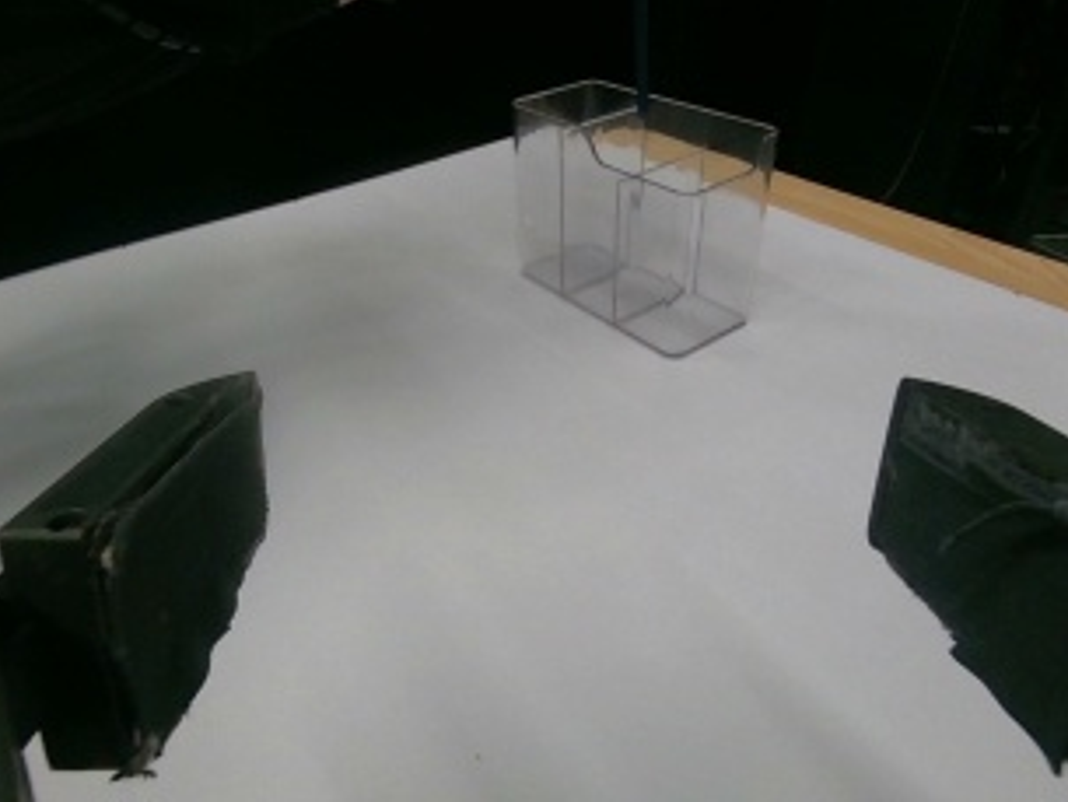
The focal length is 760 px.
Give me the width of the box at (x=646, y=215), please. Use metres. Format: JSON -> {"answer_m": 0.134}
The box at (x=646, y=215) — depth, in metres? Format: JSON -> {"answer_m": 0.347}
